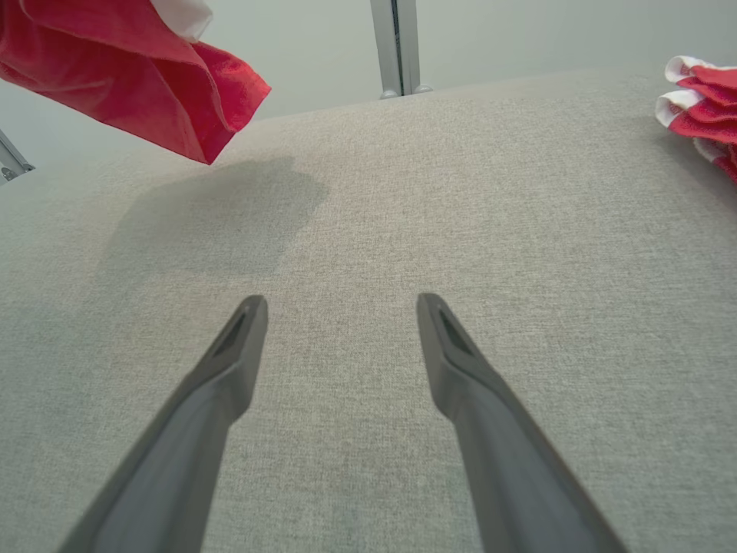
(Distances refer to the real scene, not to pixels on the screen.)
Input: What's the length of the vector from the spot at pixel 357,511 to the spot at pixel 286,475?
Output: 3.6 cm
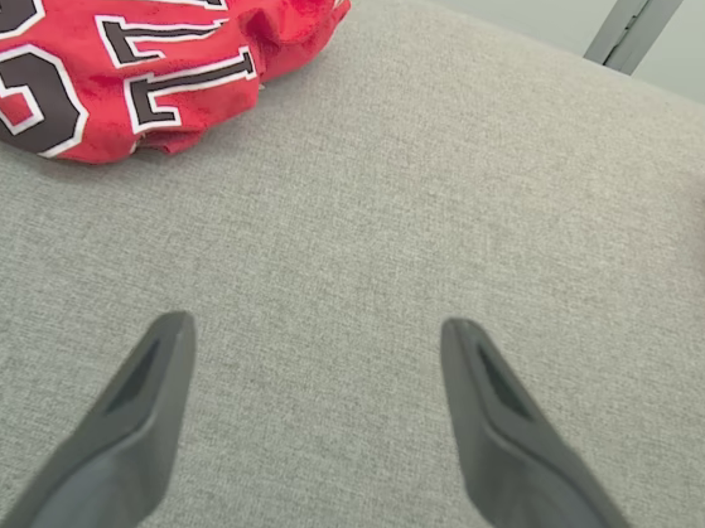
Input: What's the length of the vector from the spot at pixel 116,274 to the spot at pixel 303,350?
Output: 7.4 cm
